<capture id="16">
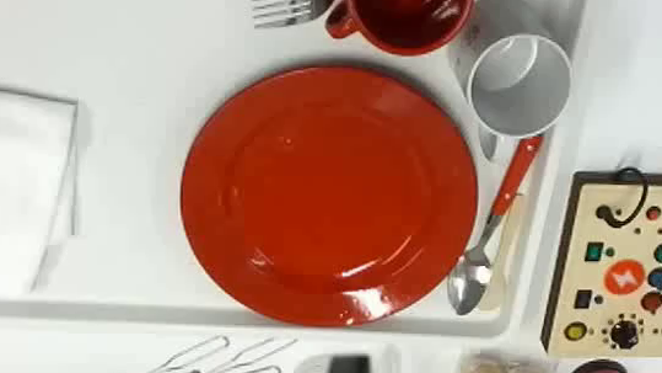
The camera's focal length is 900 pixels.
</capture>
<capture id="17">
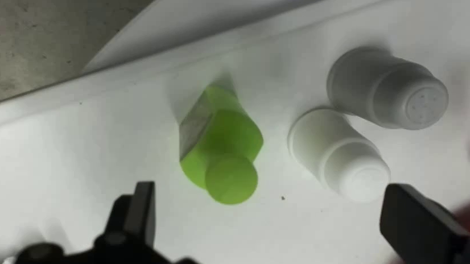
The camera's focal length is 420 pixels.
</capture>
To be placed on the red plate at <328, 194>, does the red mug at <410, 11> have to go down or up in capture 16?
down

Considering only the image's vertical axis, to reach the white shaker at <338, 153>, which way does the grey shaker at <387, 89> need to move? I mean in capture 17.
down

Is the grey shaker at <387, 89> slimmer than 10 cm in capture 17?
yes

